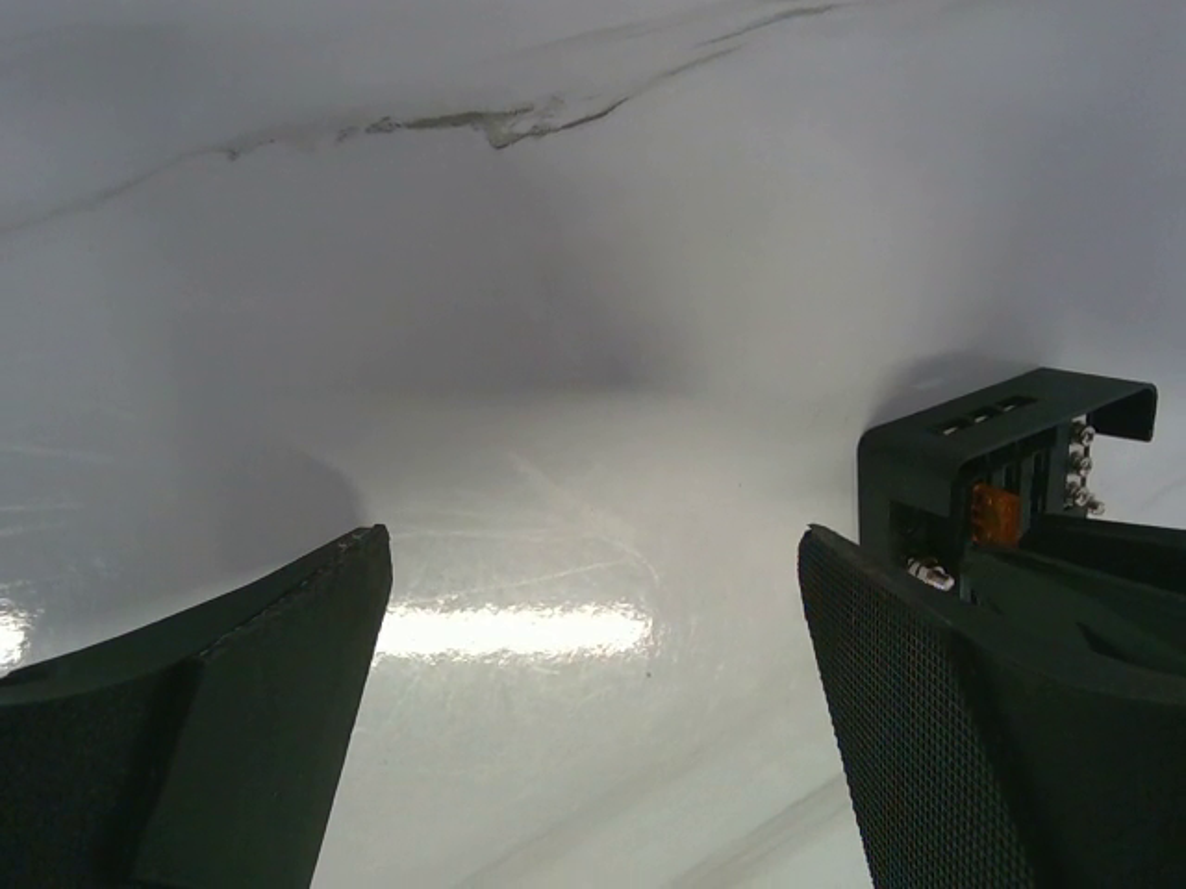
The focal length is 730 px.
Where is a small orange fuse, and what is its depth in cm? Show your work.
Position in the image: (994, 508)
Edges: (971, 514), (1020, 514)
Size in the image = 1020 − 971 = 49 px
Physical size ≈ 1.3 cm
Depth = focal length × physical size / size in the image = 730 × 1.3 / 49 = 19.4 cm
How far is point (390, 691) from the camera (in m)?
0.168
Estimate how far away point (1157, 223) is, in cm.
24.7
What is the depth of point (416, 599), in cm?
16.5
